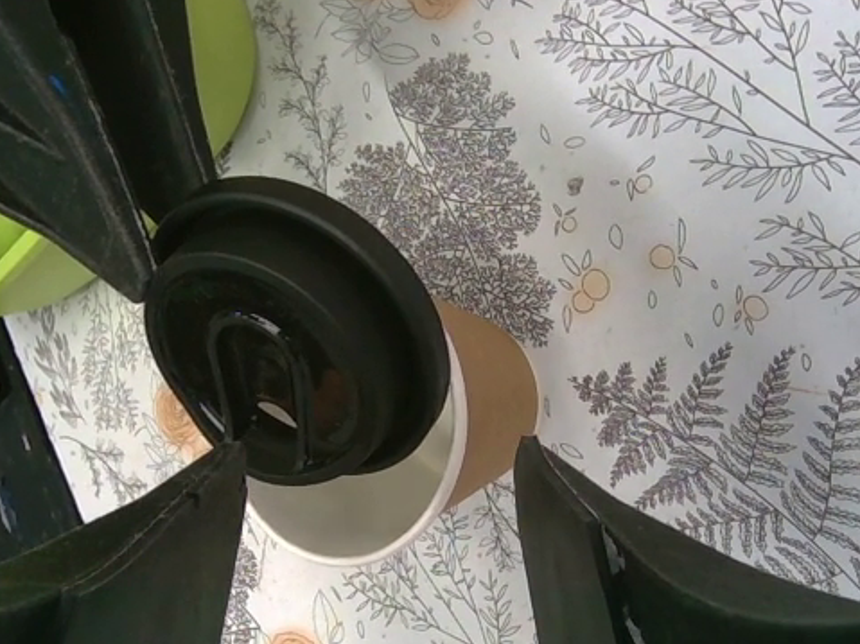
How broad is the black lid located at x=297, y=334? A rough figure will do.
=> 0.08 m.
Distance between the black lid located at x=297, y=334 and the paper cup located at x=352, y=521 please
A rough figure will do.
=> 0.08 m.
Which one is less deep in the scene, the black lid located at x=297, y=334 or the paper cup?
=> The black lid.
